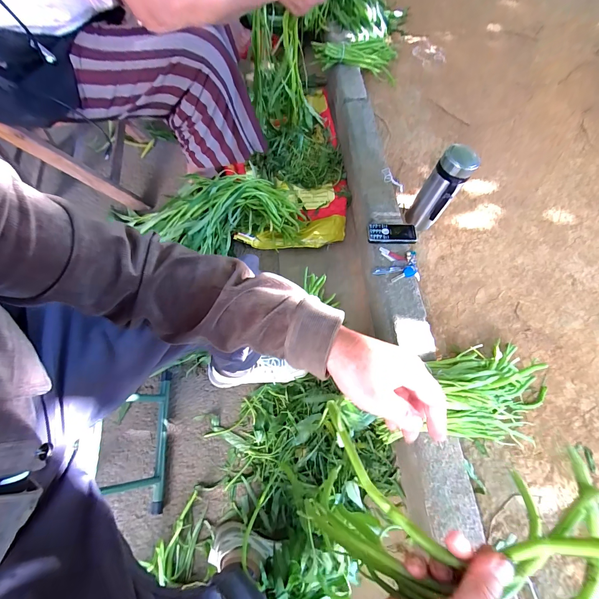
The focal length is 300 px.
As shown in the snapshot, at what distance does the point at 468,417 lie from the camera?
58.6 centimetres

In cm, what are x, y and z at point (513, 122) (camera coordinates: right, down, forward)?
(80.5, -66.5, 112.6)

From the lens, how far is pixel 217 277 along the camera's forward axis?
28.6 cm

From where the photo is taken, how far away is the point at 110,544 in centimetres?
31.0

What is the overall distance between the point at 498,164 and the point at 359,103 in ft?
1.749

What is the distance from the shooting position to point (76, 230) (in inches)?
9.45

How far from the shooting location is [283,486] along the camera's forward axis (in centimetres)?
67.0

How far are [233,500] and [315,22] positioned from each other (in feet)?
5.697

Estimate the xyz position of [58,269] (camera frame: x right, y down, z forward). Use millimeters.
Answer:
(-187, -24, 233)

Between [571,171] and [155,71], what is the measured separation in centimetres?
130.4

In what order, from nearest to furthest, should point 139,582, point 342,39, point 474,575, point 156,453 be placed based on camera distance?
1. point 474,575
2. point 139,582
3. point 156,453
4. point 342,39

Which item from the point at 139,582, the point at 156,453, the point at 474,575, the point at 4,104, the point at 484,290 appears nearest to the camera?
the point at 474,575

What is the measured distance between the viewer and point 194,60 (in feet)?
1.859

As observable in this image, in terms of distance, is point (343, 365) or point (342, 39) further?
point (342, 39)

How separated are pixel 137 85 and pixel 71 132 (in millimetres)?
650

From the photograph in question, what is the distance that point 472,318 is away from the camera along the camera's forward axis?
79.1cm

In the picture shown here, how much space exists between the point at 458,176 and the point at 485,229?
0.936 ft

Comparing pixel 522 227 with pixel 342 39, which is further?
pixel 342 39

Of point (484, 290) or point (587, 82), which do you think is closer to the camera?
point (484, 290)

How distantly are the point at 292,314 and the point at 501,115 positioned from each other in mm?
1365

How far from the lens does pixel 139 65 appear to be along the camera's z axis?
57.4 cm

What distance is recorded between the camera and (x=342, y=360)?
246 millimetres

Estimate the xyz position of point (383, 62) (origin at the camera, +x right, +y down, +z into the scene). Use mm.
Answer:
(318, -903, 1140)
